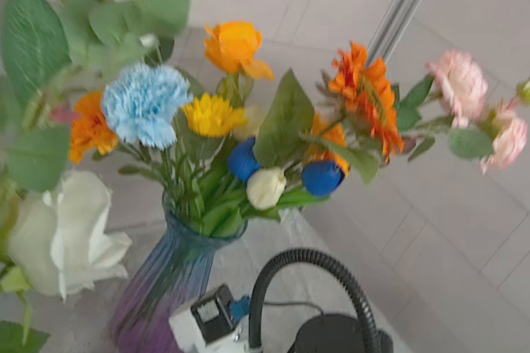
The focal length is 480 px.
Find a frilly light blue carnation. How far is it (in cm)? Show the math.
Location: (145, 97)
Opposite edges: (103, 97), (177, 110)
Apparent span = √((177 − 103)² + (110 − 97)²) = 75 px
True span ≈ 5.8 cm
Distance = focal length × true span ÷ apparent span = 480 × 5.8 ÷ 75 = 37.1 cm
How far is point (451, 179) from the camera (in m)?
0.893
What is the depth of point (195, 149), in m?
0.510
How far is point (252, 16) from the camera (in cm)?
67.4
